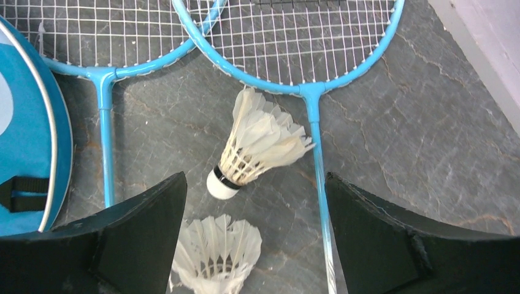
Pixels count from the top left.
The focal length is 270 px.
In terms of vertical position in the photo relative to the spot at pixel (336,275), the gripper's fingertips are further up.
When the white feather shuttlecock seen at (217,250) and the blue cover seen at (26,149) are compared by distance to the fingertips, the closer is the white feather shuttlecock.
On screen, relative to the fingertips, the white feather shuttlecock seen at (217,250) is lower.
